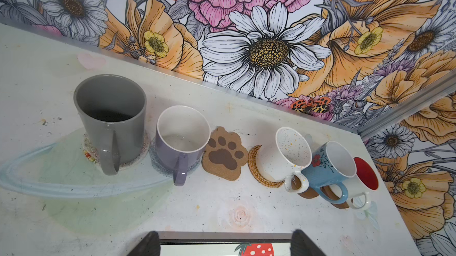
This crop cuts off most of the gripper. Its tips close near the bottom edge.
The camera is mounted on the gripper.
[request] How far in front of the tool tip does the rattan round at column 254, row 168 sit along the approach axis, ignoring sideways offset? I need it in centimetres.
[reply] approximately 28 centimetres
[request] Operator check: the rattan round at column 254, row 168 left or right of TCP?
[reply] right
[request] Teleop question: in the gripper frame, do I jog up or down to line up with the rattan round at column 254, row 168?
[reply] down
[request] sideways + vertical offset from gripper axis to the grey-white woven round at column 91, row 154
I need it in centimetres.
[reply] 22 centimetres to the left / 6 centimetres down
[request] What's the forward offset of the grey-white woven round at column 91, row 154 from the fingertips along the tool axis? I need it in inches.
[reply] approximately 8 inches
